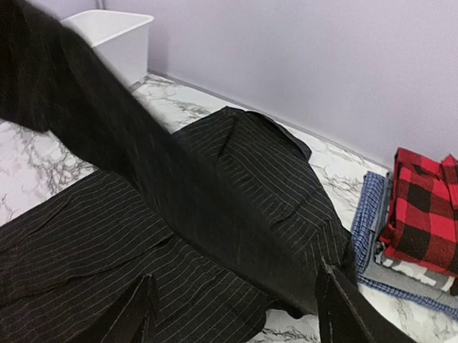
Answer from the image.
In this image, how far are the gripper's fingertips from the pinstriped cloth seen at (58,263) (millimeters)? 333
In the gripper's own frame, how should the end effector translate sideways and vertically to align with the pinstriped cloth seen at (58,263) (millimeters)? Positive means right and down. [-236, 186]
